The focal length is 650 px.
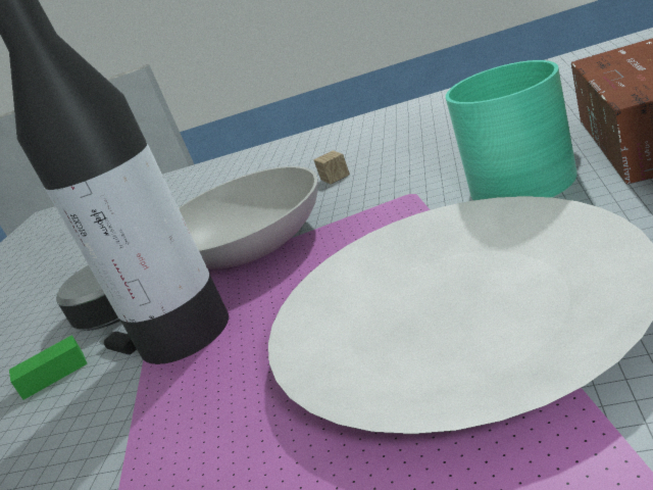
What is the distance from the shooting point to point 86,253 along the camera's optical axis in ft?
1.493

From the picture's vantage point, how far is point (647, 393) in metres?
0.315

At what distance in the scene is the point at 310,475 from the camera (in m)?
0.339

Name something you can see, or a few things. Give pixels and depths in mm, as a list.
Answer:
- plug (118, 342): 524 mm
- bowl (249, 213): 676 mm
- block (47, 368): 517 mm
- plate (464, 314): 410 mm

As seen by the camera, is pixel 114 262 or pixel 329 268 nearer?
pixel 114 262

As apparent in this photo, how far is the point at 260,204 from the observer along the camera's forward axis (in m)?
0.677

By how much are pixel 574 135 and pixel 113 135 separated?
1.364 ft

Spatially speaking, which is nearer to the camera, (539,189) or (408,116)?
(539,189)

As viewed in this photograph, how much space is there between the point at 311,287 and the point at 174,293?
9.9 cm

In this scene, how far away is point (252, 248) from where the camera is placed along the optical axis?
549mm

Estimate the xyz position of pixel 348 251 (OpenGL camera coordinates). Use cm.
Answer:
(1.7, -0.5, -50.7)

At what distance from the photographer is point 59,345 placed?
21.03 inches

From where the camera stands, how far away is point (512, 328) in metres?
0.383

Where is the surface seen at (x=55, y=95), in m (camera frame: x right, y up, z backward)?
(-0.170, 0.094, -0.407)

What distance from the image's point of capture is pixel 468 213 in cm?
50.1

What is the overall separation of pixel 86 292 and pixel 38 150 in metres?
0.189

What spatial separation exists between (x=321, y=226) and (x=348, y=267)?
0.431 ft

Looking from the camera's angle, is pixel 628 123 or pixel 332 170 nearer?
pixel 628 123
